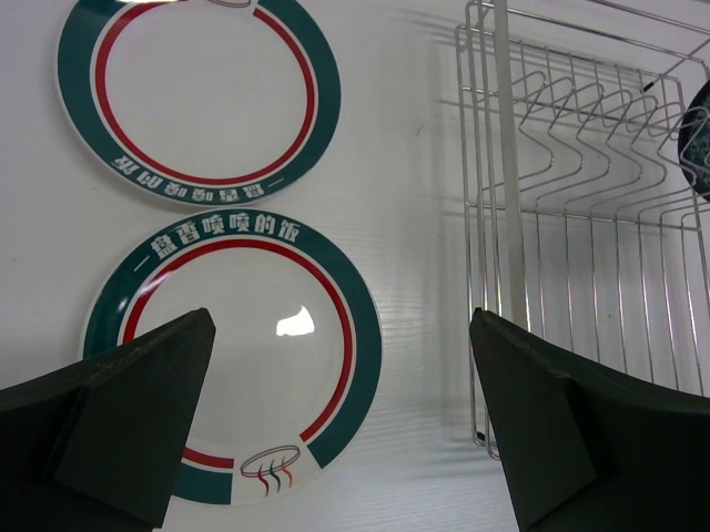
Someone wants to drag the big white plate near x=292, y=377 to the rack near x=585, y=215. Do they drag it right or left in the picture?
A) right B) left
A)
Which vertical direction in the image is the big white plate near x=292, y=377 from the rack near x=585, y=215? Choose up or down.
A) up B) down
B)
